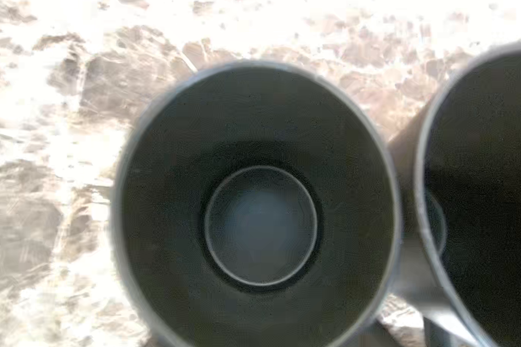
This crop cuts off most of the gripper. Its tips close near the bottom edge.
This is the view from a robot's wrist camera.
- Euclidean distance to the black mug at (x=256, y=230) from fingertips (cm): 6.0
